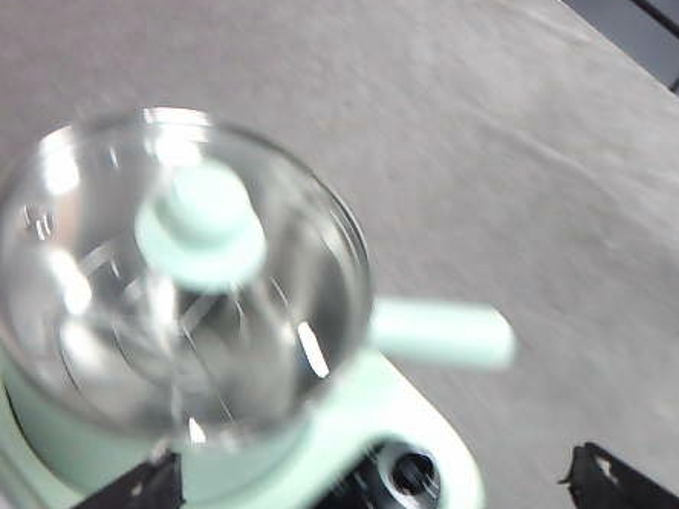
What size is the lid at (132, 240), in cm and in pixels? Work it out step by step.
Physical size ≈ 15.3 cm
Edge pixels: (35, 149), (304, 400)
Apparent size = √((304 − 35)² + (400 − 149)²) = 368 px
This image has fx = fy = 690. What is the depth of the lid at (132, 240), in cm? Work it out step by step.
Distance from the camera = focal length × physical size / apparent size = 690 × 15.3 / 368 = 28.7 cm
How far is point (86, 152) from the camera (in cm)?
30.0
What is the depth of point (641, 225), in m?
0.638
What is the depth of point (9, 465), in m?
0.305
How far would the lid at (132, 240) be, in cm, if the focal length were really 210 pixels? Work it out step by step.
Distance from the camera = focal length × physical size / apparent size = 210 × 15.3 / 368 = 8.7 cm
